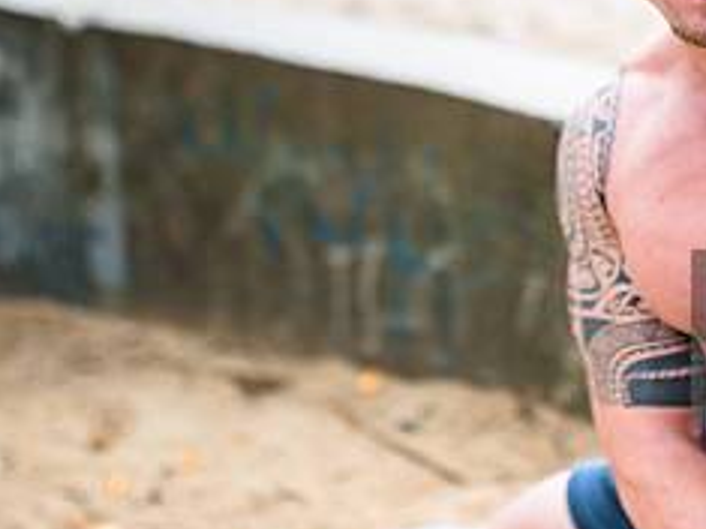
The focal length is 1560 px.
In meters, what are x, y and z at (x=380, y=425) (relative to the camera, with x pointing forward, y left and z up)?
(3.81, -0.07, -0.38)

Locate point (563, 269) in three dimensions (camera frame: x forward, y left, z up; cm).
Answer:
(350, -47, -1)

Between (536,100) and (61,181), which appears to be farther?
(61,181)

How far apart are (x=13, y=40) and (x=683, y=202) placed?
9.64 ft

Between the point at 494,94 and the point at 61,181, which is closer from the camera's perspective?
the point at 494,94

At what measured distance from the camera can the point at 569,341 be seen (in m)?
3.51

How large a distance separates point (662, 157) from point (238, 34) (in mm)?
2312

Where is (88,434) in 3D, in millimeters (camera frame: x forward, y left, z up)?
(4005, 648, -415)

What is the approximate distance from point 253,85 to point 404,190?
21.6 inches

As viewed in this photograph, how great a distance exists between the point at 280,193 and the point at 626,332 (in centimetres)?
207

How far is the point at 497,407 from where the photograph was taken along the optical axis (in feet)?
12.2

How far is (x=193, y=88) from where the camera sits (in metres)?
4.23

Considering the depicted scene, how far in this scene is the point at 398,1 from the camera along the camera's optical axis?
248 inches

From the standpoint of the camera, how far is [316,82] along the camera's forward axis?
3957 mm

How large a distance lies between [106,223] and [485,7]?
7.08ft

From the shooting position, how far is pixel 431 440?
3695 millimetres

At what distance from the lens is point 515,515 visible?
2.54 metres

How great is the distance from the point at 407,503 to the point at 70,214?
1592 millimetres

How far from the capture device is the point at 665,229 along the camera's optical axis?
80.2 inches

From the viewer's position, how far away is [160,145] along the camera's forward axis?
4342mm
